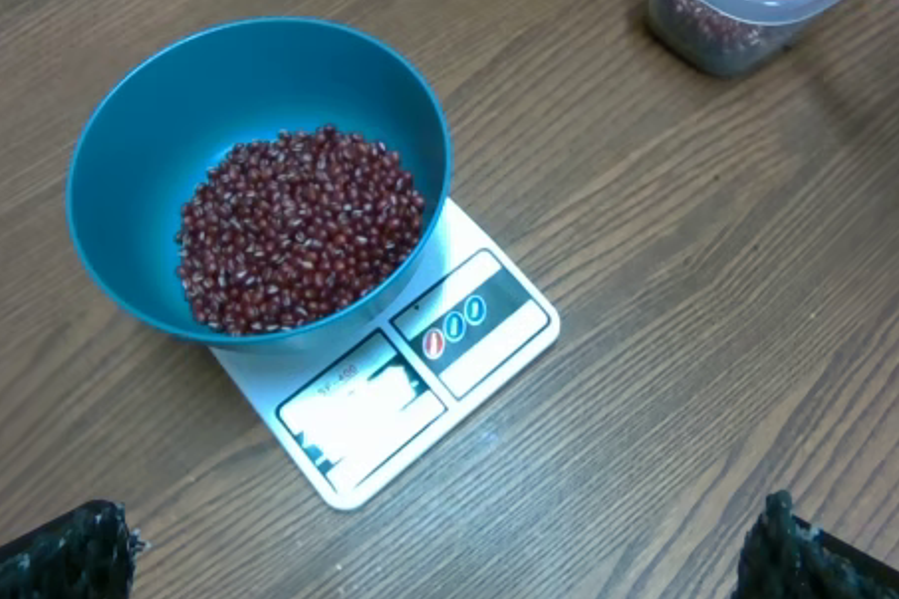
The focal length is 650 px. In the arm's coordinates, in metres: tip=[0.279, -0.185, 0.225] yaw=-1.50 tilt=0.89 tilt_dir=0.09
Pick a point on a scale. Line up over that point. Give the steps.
Scale: at (360, 401)
Going straight down, the gripper lands at: (448, 585)
Offset right in the image ≈ -0.045 m
Offset up in the image ≈ 0.083 m
Image right, in the arm's axes = (cos(yaw), sin(yaw)) = (cos(-1.50), sin(-1.50)) = (0.071, -0.997)
Image up, in the arm's axes = (-sin(yaw), cos(yaw)) = (0.997, 0.071)
Move = offset right * image right + offset up * image up = -0.045 * (0.071, -0.997) + 0.083 * (0.997, 0.071) = (0.080, 0.051) m
Goal = tip + move = (0.279, -0.185) + (0.080, 0.051) = (0.359, -0.134) m
Length of the move = sqrt(0.080^2 + 0.051^2) = 0.095 m
Lined up before the move (within 0.02 m)? 0.095 >= 0.02, so no
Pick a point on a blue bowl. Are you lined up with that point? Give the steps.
Blue bowl: at (268, 74)
Going straight down, the gripper lands at: (448, 585)
Offset right in the image ≈ -0.098 m
Offset up in the image ≈ 0.247 m
Image right, in the arm's axes = (cos(yaw), sin(yaw)) = (cos(-1.50), sin(-1.50)) = (0.071, -0.997)
Image up, in the arm's axes = (-sin(yaw), cos(yaw)) = (0.997, 0.071)
Move = offset right * image right + offset up * image up = -0.098 * (0.071, -0.997) + 0.247 * (0.997, 0.071) = (0.239, 0.115) m
Goal = tip + move = (0.279, -0.185) + (0.239, 0.115) = (0.518, -0.070) m
Length of the move = sqrt(0.239^2 + 0.115^2) = 0.265 m
Lined up (within 0.02 m)? 0.265 >= 0.02, so no
